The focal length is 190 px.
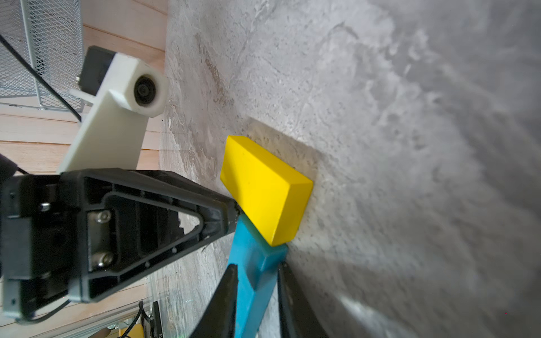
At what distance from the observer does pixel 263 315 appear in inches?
4.36

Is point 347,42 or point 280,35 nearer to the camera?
point 347,42

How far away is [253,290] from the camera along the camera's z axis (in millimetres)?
91

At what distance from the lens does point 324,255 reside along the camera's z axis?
0.077 m

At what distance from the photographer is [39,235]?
80 mm

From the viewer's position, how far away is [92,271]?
8.8 cm

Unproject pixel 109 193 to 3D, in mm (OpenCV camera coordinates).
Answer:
(-73, 12, 92)

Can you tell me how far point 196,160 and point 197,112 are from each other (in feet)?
0.162

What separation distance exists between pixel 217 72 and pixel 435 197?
0.541ft

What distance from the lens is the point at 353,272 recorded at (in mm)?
68

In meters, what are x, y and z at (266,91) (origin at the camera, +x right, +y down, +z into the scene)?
(0.004, -0.040, 0.108)

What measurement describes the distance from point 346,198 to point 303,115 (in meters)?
0.038

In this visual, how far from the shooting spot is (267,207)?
0.084m

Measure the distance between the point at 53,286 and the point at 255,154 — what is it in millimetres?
105

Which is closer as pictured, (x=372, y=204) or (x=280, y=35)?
(x=372, y=204)

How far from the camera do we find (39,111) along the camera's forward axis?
393 millimetres

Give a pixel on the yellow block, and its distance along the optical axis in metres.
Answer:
(263, 187), 0.086 metres

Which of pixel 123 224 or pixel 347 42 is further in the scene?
pixel 123 224
